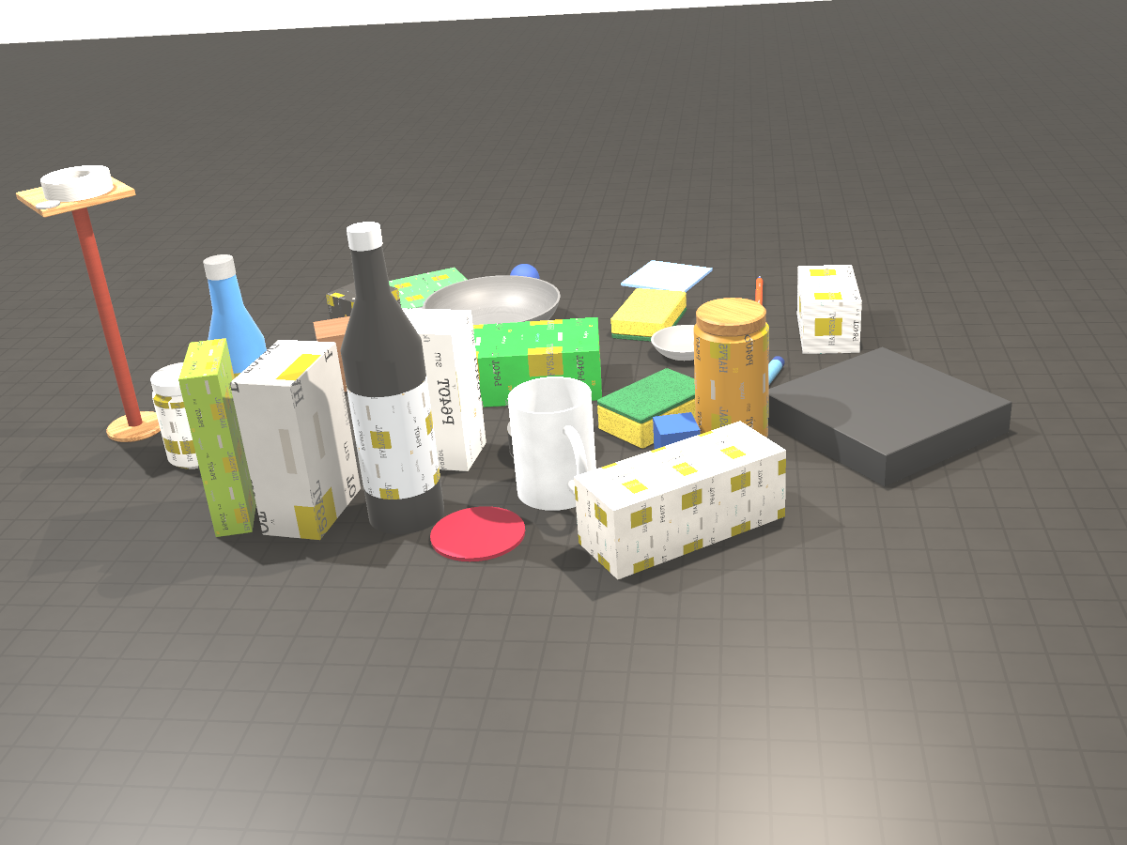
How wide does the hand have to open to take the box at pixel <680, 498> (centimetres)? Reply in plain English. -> Looks like 10 cm.
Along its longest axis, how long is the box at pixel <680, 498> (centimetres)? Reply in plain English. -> Probably 20 cm.
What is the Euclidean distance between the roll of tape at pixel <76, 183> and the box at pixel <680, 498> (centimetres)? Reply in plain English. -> Roughly 71 cm.
